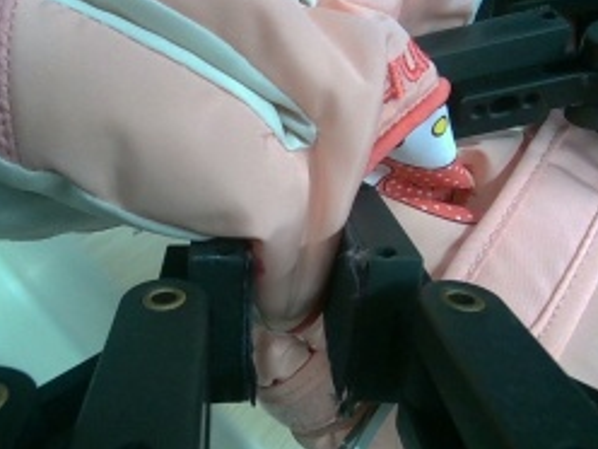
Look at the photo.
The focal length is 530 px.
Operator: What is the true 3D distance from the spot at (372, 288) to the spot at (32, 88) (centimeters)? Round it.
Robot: Around 5 centimeters
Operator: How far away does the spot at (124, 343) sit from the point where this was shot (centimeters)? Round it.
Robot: Around 6 centimeters
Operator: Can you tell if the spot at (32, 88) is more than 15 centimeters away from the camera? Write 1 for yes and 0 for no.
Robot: 0
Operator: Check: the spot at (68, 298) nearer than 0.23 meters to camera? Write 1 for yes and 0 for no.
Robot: 0
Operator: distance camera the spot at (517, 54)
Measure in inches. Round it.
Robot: Around 4 inches
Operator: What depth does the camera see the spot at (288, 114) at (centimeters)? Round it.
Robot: Around 8 centimeters
